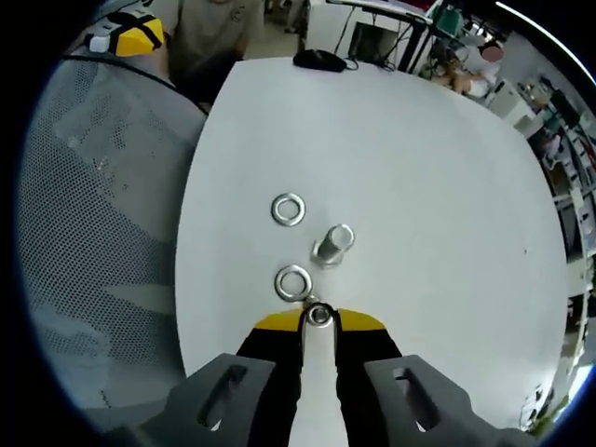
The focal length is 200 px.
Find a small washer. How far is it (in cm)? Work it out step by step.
Pixel: (286, 197)
Edge pixels: (271, 209), (304, 209)
Apparent span = 304 − 271 = 33 px
True span ≈ 3.5 cm
Distance = focal length × true span ÷ apparent span = 200 × 3.5 ÷ 33 = 21.2 cm
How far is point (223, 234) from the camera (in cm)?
19.2
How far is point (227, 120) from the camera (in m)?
0.25
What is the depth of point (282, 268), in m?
0.18
